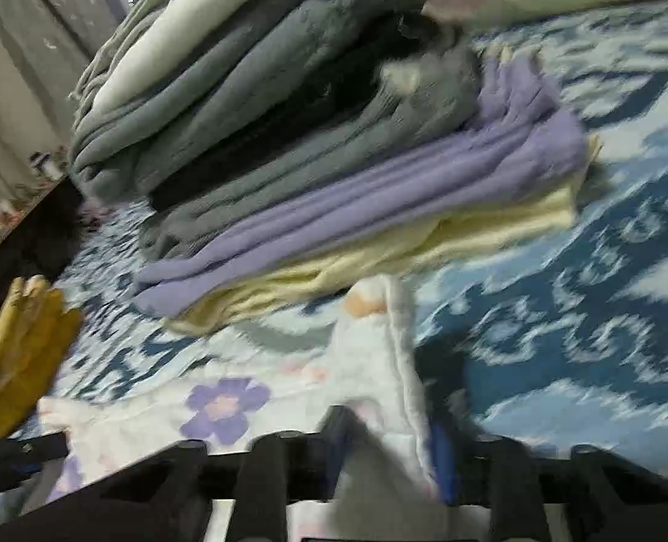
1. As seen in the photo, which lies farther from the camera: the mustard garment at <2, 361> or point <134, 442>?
the mustard garment at <2, 361>
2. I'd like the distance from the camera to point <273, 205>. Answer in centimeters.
23.8 centimetres
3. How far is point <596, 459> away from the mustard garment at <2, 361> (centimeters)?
50.1 centimetres
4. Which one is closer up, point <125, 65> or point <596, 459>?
point <596, 459>
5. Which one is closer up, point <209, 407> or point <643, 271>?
point <643, 271>
